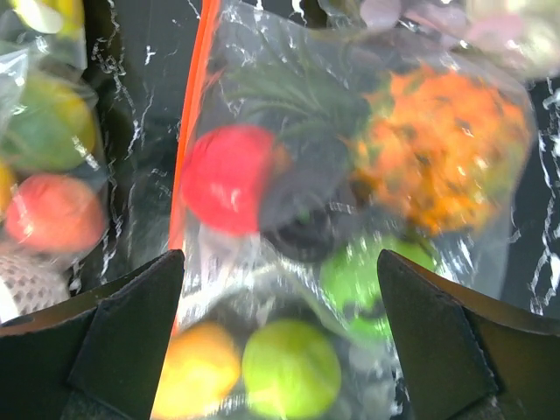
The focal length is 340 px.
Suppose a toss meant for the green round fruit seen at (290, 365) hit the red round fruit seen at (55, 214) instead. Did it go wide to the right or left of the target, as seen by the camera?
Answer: left
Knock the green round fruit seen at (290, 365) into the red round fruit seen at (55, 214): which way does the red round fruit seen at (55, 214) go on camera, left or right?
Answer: left
